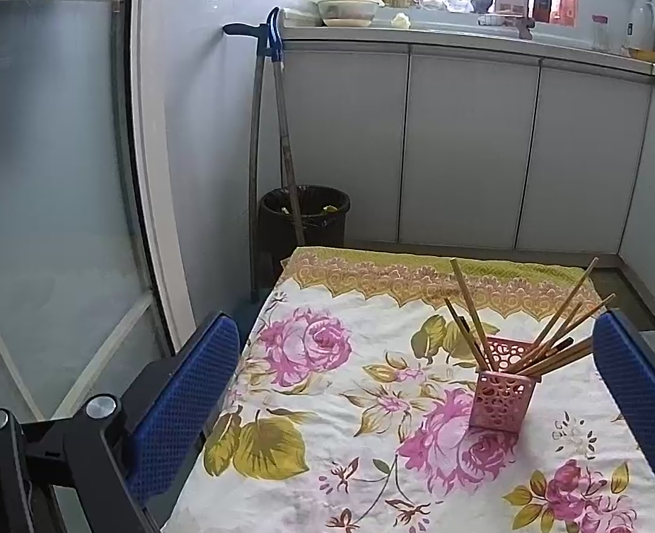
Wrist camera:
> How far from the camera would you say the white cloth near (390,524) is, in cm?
About 40.2 centimeters
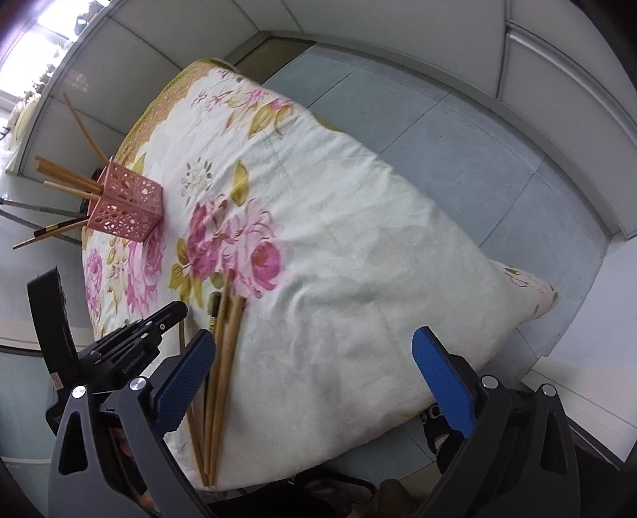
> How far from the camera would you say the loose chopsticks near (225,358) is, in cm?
About 19.6 centimeters
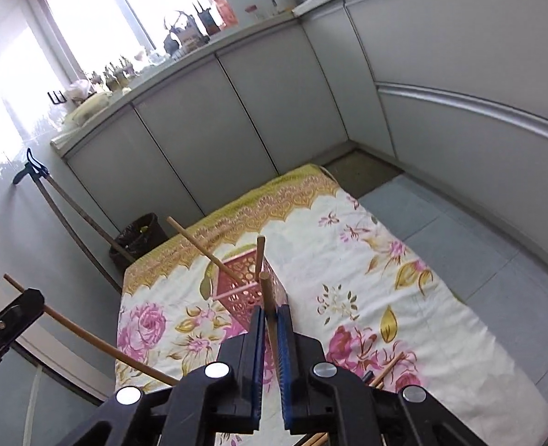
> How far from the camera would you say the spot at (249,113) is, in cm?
About 118.4 centimeters
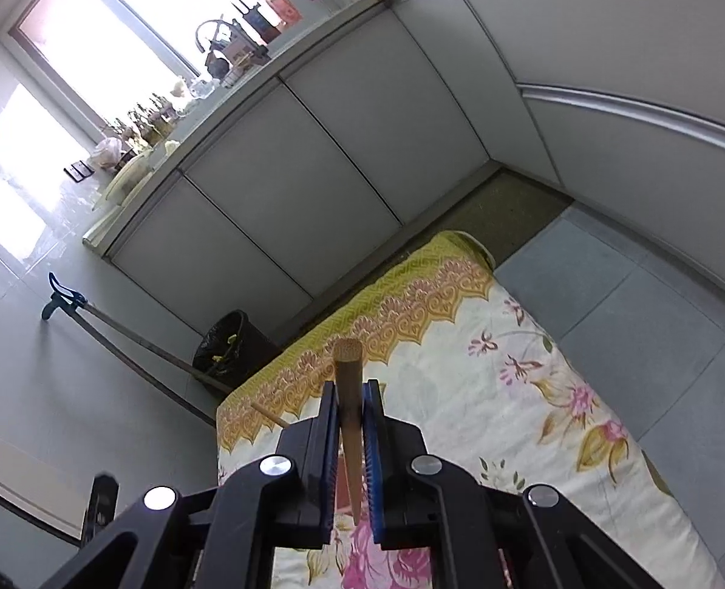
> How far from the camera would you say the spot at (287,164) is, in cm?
About 106.5 centimeters
